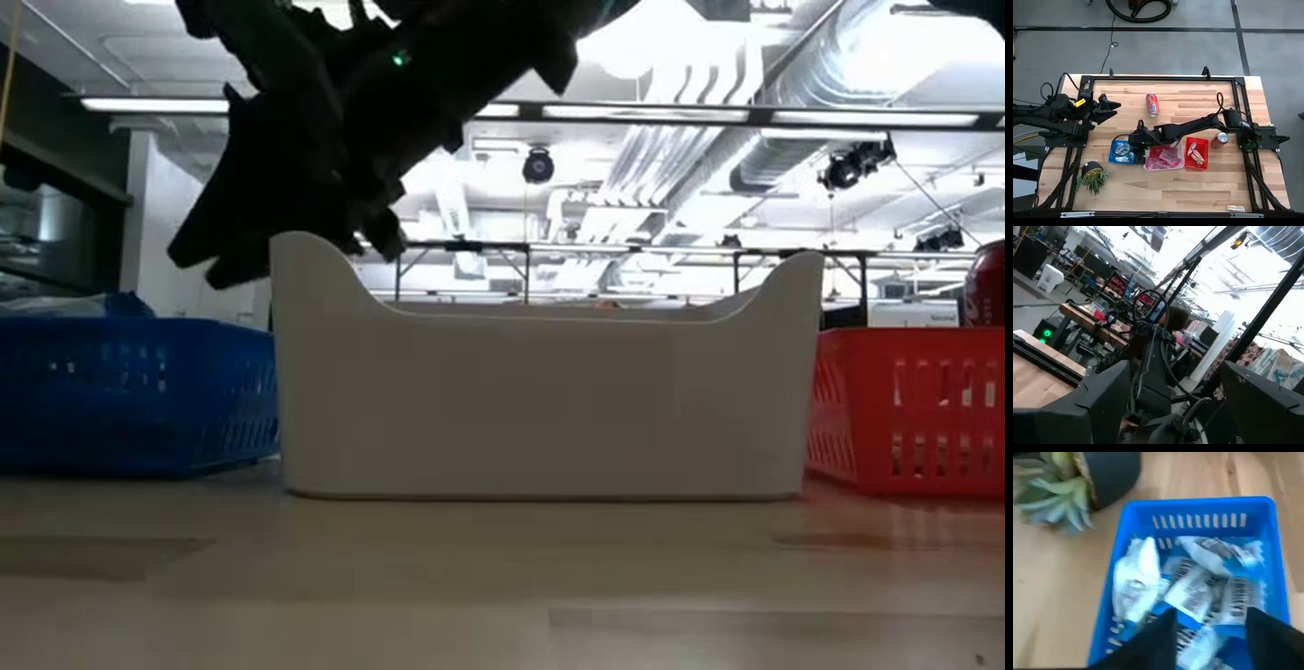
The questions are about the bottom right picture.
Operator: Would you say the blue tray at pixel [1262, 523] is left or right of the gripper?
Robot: right
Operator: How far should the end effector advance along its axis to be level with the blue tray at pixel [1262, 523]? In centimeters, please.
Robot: 8.7 cm
